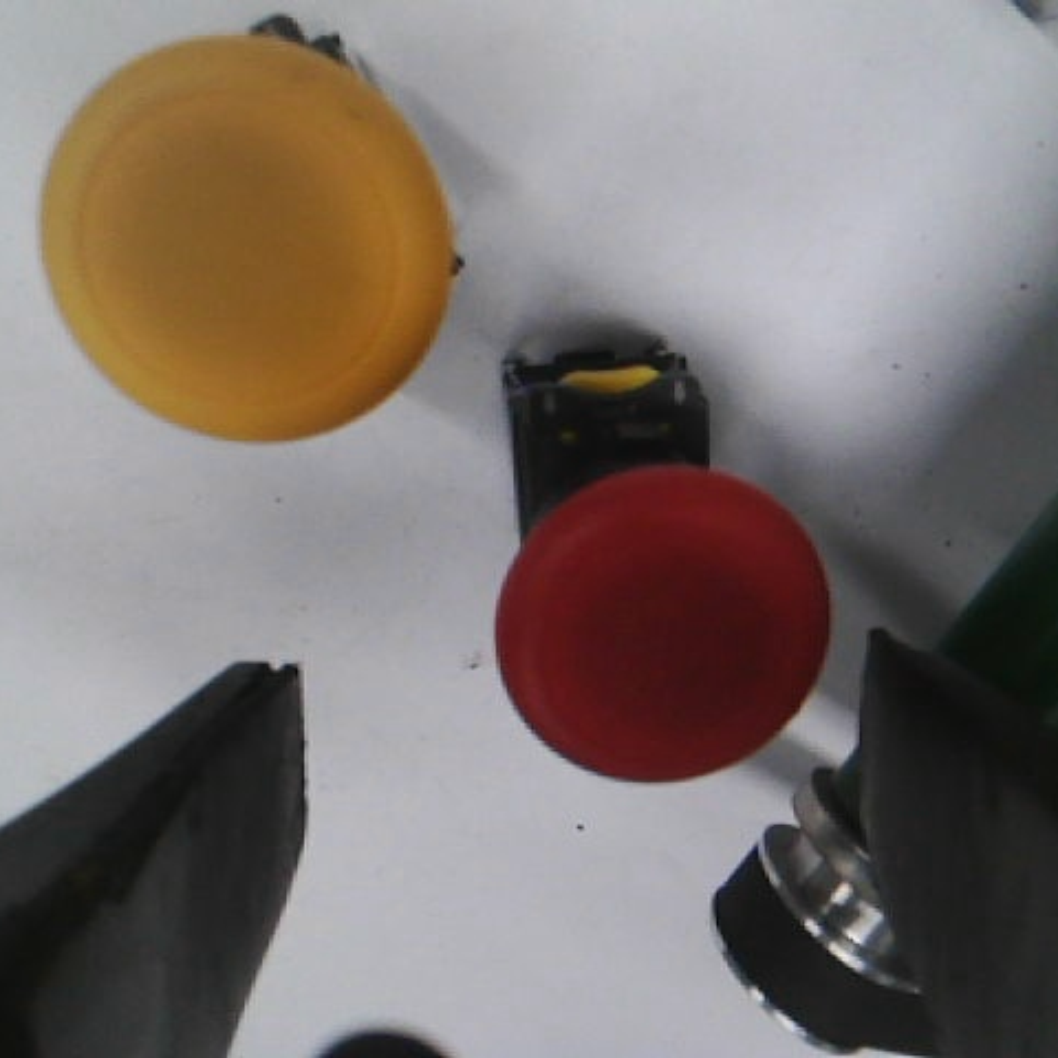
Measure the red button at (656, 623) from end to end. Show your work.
True size: about 3.8 cm
Edges: (497, 623), (827, 623)
Size in the image = 827 - 497 = 330 px
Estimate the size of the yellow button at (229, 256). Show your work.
True size: about 3.7 cm
Edges: (110, 376), (384, 102)
Size in the image = sqrt((384 - 110)^2 + (376 - 102)^2) = 387 px
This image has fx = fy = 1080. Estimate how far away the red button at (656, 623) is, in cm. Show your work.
Distance from the camera = focal length * true size / size in the image = 1080 * 3.8 / 330 = 12.4 cm
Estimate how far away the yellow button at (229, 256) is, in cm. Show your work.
Distance from the camera = focal length * true size / size in the image = 1080 * 3.7 / 387 = 10.3 cm
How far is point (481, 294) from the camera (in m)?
0.183
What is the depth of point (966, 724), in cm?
10.0
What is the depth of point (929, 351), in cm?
19.4
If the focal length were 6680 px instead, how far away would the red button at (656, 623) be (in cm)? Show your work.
Distance from the camera = focal length * true size / size in the image = 6680 * 3.8 / 330 = 76.9 cm
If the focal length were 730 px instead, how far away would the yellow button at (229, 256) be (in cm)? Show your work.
Distance from the camera = focal length * true size / size in the image = 730 * 3.7 / 387 = 7.0 cm
